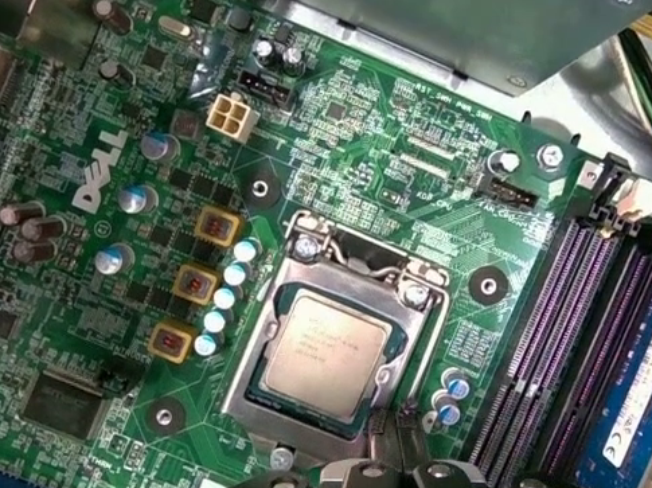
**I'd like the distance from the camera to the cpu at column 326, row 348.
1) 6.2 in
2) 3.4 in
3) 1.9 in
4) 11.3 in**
1) 6.2 in

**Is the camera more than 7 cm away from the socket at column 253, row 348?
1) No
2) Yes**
2) Yes

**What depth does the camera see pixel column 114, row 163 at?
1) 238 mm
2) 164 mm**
2) 164 mm

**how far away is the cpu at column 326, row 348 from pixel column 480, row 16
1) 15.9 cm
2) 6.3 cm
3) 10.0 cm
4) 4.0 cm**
3) 10.0 cm

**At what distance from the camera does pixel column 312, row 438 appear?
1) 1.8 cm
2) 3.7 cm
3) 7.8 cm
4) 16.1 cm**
4) 16.1 cm

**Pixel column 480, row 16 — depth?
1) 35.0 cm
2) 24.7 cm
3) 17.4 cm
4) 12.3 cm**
4) 12.3 cm

